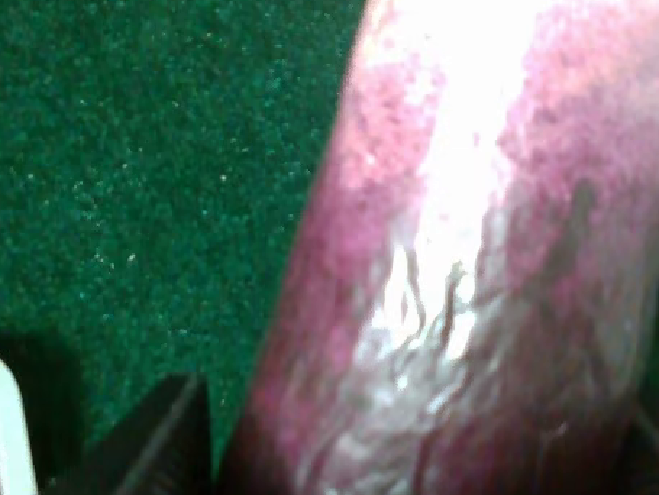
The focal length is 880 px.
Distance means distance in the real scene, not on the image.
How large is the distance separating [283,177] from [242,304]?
3.1 centimetres

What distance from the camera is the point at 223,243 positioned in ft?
0.68

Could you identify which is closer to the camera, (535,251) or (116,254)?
(535,251)

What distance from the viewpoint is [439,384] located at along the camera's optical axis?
0.273 feet

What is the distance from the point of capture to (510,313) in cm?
8.3

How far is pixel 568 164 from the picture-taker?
8.3 centimetres

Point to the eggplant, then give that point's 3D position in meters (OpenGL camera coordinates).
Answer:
[503,196], at (0.017, 0.005, -0.083)

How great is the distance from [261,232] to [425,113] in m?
0.12

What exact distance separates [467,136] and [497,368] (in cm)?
2.2

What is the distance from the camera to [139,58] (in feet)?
0.68

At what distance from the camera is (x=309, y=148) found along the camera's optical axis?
207 mm

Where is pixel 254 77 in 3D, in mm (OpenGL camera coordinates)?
(-18, 40, -207)

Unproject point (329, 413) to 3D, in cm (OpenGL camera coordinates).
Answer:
(0.0, -1.6, -8.7)

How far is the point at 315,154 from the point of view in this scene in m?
0.21

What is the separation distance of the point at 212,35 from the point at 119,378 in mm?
82

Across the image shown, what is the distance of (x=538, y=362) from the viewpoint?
0.08 m

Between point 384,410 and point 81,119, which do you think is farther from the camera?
point 81,119
